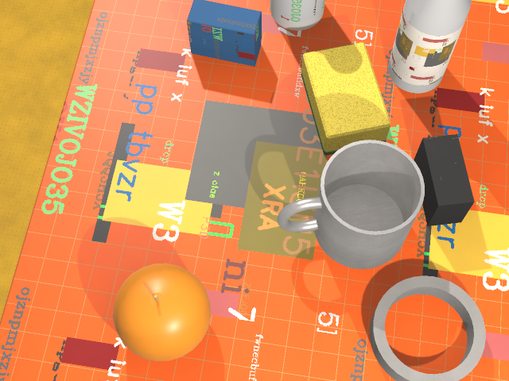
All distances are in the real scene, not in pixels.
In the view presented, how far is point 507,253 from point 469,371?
12.6cm

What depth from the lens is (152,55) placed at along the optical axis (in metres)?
0.820

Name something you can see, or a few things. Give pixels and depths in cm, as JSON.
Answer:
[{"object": "mug", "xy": [364, 202], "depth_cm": 74.8}, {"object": "box", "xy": [224, 32], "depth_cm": 76.9}]

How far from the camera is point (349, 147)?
2.213ft

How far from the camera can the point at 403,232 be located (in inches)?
26.21

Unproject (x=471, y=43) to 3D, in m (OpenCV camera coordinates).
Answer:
(0.225, -0.153, 0.823)

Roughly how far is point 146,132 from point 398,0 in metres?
0.304

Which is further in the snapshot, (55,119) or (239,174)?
(55,119)

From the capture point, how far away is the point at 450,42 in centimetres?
72.4

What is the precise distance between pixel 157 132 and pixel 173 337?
9.08 inches

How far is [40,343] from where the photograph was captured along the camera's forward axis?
0.701 metres

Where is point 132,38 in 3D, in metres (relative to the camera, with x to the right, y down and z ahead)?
(-0.127, -0.159, 0.828)

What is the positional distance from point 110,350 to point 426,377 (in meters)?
0.273

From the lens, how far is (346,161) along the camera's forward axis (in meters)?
0.700

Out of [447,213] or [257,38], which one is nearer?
[447,213]

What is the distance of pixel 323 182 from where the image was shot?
0.662 m

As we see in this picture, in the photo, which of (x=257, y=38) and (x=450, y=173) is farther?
(x=257, y=38)

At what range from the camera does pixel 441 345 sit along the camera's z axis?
698 mm
